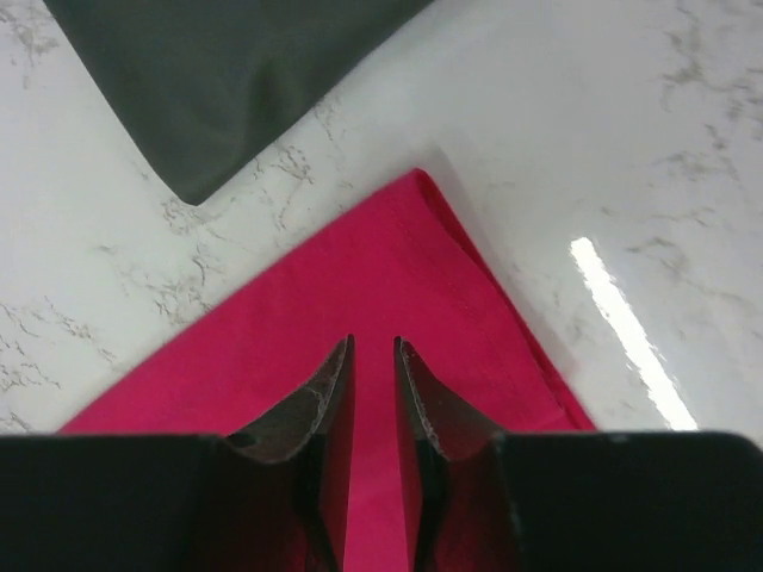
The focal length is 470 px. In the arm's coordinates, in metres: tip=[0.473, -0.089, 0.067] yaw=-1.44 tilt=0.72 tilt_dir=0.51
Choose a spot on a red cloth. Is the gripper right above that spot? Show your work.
Red cloth: pixel (396, 268)
Where the gripper would land: (410, 314)
Error right in the picture: about -0.007 m
Error up in the picture: about 0.019 m
Picture right, in the arm's axes = (cos(yaw), sin(yaw)) = (cos(-1.44), sin(-1.44)) = (0.130, -0.991)
Picture up, in the arm's axes = (-sin(yaw), cos(yaw)) = (0.991, 0.130)
Move = error right * picture right + error up * picture up = -0.007 * (0.130, -0.991) + 0.019 * (0.991, 0.130) = (0.018, 0.009) m
Target = tip + move = (0.473, -0.089) + (0.018, 0.009) = (0.491, -0.080) m
Distance to move = sqrt(0.018^2 + 0.009^2) = 0.02012 m
Lined up (within 0.02 m)? 0.02012 >= 0.02, so no
